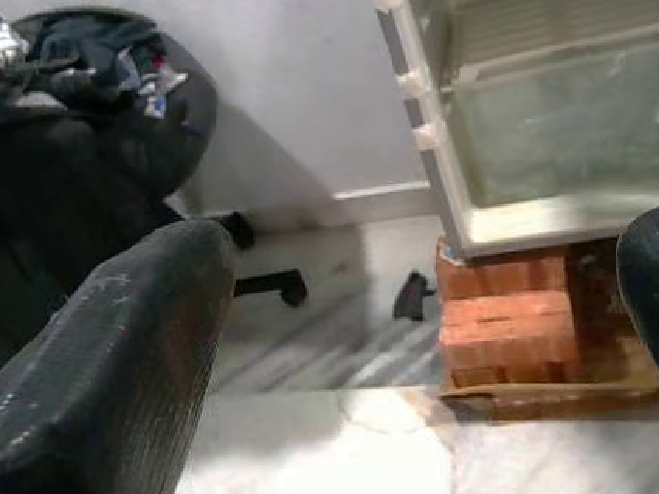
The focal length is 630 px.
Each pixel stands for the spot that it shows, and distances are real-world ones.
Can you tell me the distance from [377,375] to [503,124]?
0.520m

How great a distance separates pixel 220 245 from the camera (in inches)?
3.97

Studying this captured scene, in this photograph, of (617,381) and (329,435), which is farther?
(329,435)

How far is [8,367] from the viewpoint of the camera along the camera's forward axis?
0.223 ft

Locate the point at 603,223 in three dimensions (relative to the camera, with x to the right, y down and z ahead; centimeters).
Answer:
(41.3, -3.4, 91.0)

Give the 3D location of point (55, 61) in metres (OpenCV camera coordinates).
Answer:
(-0.442, -0.303, 1.057)

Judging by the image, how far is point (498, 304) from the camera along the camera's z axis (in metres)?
1.018

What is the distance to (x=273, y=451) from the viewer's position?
3.717 feet

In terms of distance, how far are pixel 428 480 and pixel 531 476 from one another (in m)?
0.158

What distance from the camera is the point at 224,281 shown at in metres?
0.100

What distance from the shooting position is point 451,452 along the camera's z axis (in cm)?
100.1

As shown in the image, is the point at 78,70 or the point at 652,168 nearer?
the point at 652,168

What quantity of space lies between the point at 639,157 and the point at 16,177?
918 mm

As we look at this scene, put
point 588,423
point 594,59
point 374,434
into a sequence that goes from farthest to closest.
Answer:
point 374,434
point 588,423
point 594,59

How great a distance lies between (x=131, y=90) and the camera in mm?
1116

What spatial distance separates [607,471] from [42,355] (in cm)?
98.0

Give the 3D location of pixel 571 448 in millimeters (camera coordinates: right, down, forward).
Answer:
(365, 305, 932)

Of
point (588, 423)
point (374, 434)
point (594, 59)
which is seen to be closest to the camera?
point (594, 59)

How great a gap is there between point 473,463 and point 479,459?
12mm

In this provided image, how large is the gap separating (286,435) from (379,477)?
0.205 meters

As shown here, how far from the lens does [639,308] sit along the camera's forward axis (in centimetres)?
9.0

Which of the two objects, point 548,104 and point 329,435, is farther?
point 329,435

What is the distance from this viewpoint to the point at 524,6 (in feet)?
3.160
